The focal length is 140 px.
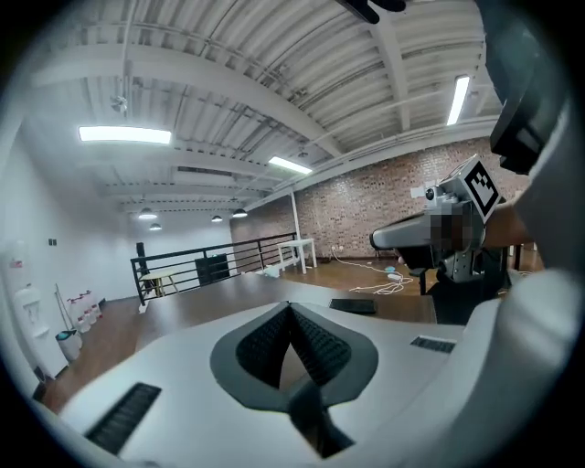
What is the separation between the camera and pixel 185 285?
3966 millimetres

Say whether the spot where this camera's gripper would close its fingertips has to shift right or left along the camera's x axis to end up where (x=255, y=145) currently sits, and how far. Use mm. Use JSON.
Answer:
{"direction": "left", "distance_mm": 787}

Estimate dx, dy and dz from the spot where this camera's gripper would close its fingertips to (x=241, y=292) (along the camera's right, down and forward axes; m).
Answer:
(-0.286, 0.294, 0.617)

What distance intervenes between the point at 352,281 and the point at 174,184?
17.586 feet

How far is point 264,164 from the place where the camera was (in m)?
3.720

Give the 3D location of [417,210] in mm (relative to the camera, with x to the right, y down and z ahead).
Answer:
(2897, -492, 2488)

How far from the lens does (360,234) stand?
11.365ft

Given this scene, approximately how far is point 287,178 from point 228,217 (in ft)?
10.770

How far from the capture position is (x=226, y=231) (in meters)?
5.808

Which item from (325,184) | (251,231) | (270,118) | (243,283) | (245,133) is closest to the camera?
(243,283)

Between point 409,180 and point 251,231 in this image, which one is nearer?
point 409,180

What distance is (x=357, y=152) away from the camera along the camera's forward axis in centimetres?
279.4

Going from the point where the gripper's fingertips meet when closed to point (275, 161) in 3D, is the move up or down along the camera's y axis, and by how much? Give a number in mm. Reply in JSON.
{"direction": "up", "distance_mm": 1430}

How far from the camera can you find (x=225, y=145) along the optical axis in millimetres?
2481

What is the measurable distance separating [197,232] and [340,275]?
5.461 metres

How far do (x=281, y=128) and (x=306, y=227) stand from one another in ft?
9.901

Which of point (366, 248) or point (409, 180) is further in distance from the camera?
point (366, 248)

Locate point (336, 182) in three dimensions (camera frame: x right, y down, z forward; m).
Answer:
(1.329, -1.435, 3.732)

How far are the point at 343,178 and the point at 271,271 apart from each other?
311.9cm

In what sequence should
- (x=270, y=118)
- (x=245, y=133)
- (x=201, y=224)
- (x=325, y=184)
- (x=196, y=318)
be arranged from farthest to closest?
(x=201, y=224) → (x=325, y=184) → (x=245, y=133) → (x=270, y=118) → (x=196, y=318)

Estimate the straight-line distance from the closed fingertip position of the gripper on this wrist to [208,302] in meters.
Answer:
0.749

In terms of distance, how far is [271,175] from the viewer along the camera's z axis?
3991 millimetres

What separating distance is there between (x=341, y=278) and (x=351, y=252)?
4.263 feet

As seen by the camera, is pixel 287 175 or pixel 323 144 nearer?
pixel 323 144

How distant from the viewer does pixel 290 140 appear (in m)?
2.727

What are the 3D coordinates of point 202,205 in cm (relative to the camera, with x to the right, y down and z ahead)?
(-360.9, -110.7, 505.4)

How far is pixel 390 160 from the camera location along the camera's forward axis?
2711 mm
